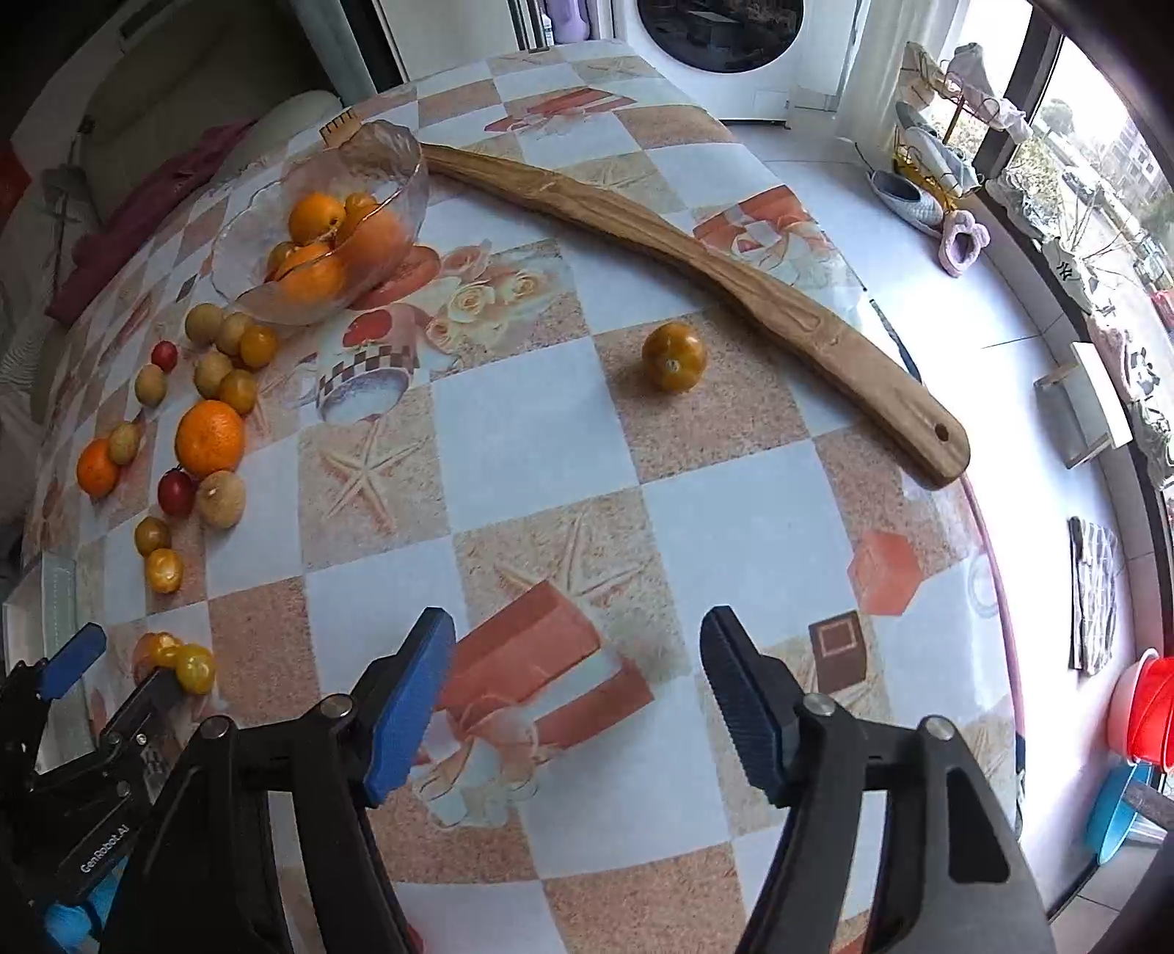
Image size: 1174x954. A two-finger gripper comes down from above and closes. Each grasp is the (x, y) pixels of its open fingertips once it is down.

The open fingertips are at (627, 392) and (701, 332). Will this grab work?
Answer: Yes

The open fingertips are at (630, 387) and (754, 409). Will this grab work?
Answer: No

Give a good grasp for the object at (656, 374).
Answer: [[612, 356], [733, 379]]

